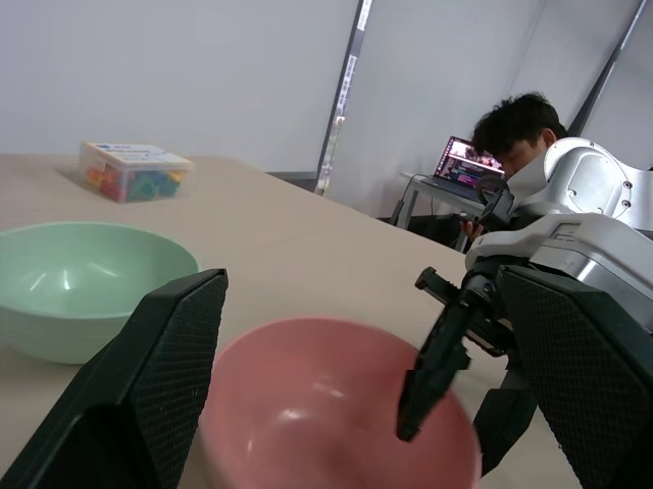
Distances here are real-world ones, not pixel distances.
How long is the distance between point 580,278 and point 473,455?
9.4cm

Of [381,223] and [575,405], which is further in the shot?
[381,223]

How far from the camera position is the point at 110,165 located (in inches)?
20.69

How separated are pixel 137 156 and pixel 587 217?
547 millimetres

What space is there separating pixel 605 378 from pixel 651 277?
10.5 centimetres

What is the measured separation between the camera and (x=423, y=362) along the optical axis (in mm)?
200

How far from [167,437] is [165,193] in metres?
0.56

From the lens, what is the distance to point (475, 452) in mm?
179

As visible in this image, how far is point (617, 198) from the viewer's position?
8.81 inches

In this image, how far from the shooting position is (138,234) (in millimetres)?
326

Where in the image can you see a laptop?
[465, 168]

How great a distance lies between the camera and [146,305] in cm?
7.4

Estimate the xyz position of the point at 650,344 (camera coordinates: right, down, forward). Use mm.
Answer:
(50, 15, 61)

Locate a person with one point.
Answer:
(509, 127)

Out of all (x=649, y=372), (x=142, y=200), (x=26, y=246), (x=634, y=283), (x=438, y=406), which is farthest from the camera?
(x=142, y=200)

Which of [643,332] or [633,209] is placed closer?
[643,332]

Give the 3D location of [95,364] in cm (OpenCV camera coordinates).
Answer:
(-3.5, 1.8, 6.1)

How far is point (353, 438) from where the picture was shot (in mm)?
240

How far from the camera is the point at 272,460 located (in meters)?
0.21
